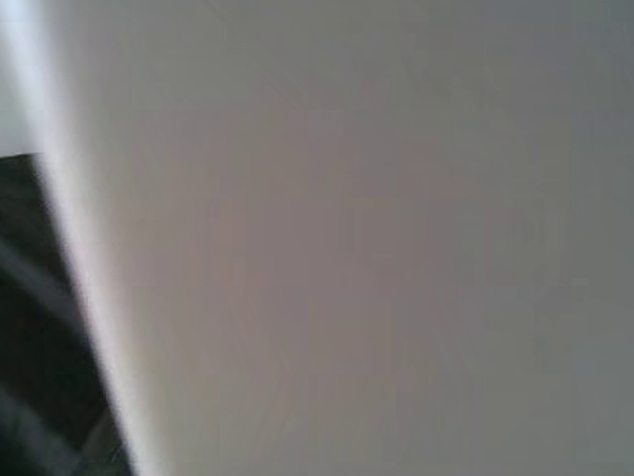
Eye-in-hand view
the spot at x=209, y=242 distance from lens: 5.4 cm
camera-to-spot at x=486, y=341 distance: 5.5 cm
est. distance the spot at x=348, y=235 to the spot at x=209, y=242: 1.4 cm
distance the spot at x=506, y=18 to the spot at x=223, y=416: 4.9 cm
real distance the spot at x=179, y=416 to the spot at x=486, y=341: 3.4 cm
